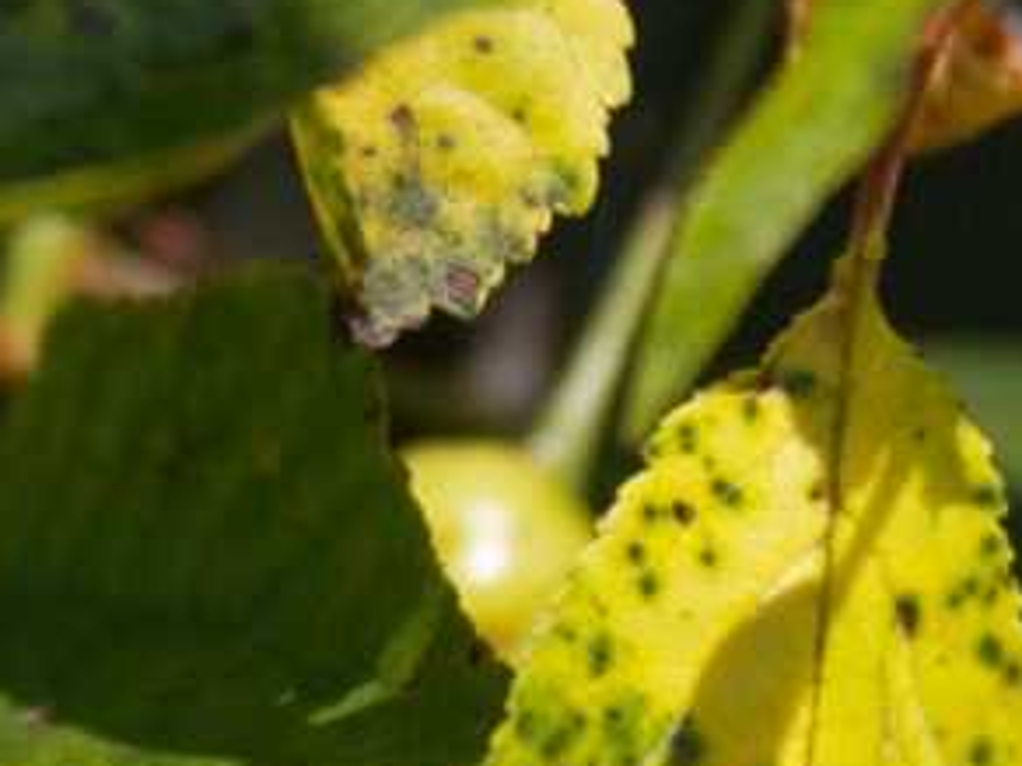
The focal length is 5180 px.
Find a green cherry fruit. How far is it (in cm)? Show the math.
Location: (498, 529)
Edges: (456, 442), (537, 620)
Size in pixels = √((537 - 456)² + (620 - 442)²) = 196 px
Actual size ≈ 1.0 cm
Depth = focal length × actual size / size in pixels = 5180 × 1.0 / 196 = 26.4 cm
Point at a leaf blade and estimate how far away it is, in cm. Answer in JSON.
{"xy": [169, 582], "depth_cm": 23.3}
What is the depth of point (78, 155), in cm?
18.0
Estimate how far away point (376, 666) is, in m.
0.213
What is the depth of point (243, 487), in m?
0.230
